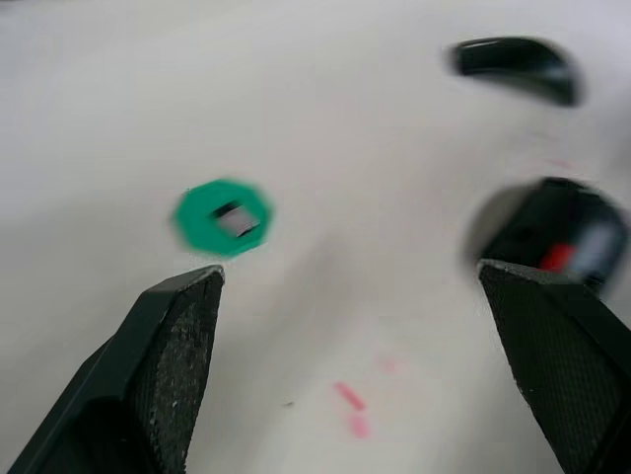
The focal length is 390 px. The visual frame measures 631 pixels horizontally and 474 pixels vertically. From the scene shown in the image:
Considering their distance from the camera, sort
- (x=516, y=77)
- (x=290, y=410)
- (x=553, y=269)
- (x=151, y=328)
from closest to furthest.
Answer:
(x=151, y=328) < (x=290, y=410) < (x=553, y=269) < (x=516, y=77)

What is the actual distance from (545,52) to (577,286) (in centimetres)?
31.2

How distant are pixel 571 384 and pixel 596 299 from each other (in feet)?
0.053

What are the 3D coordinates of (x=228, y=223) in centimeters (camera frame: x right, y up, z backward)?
(-4.2, 0.7, -18.9)

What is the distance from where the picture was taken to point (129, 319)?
0.067 meters

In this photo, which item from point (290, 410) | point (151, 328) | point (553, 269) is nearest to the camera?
point (151, 328)

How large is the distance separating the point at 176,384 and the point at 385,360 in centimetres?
11.1

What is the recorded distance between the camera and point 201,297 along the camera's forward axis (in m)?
0.085

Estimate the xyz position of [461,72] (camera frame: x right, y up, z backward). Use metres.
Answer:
(0.120, 0.136, -0.315)

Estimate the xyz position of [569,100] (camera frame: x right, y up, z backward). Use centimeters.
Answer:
(20.7, 11.3, -31.1)

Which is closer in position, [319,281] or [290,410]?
[290,410]

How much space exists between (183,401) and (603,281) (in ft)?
0.668

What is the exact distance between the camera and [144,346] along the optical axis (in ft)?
0.201

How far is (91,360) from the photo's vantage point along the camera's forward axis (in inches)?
2.45

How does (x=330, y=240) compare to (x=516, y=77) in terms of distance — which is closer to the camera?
(x=330, y=240)

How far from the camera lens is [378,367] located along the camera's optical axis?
161 mm

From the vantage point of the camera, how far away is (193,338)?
3.12 inches

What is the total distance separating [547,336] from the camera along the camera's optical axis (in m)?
0.074

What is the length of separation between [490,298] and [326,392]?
8.1 centimetres

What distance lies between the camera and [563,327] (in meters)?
0.069

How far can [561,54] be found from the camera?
306mm

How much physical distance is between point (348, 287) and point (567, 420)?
0.381ft
